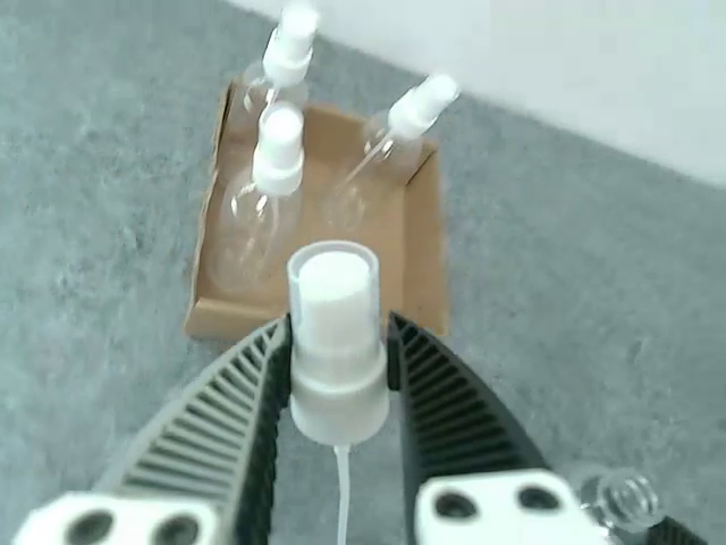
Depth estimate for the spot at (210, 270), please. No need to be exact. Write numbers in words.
Thirty-two centimetres.

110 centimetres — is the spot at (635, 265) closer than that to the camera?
Yes.

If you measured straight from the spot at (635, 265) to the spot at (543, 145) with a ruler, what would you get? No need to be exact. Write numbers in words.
Thirteen centimetres.

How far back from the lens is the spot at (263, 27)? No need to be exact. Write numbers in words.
Forty-one centimetres.

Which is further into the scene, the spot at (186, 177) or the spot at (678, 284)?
The spot at (678, 284).

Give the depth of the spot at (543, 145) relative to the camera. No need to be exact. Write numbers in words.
Forty-six centimetres.

